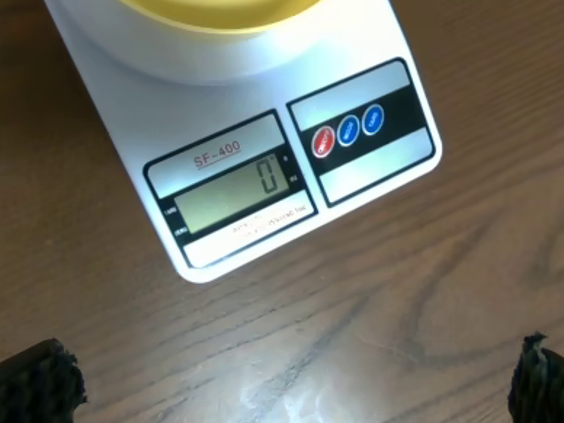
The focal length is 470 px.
(1) How big is the display along its longest side in cm? Return JSON.
Solution: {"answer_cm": 5.0}
(2) Can you tell how far the display is from the camera in cm? Return JSON.
Solution: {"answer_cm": 22.4}
(3) need width of the display
I need it in cm. Return JSON.
Solution: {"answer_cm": 1.8}
(4) Quick check: how far is the display @ (255,183) from the scale @ (271,125) in cm? Return JSON.
Solution: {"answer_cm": 2.8}
(5) What's the range from the camera to the scale in cm? Return JSON.
Solution: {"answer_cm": 22.4}
